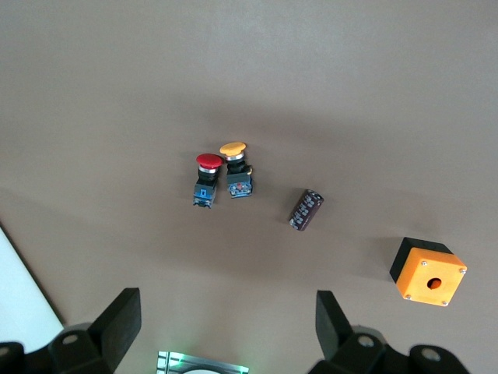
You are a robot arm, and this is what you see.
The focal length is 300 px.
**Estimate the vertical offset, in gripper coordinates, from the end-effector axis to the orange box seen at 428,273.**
down by 10.2 cm

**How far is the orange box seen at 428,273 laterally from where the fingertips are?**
right by 28.1 cm

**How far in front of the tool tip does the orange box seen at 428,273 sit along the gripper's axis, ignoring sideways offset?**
roughly 27.4 cm

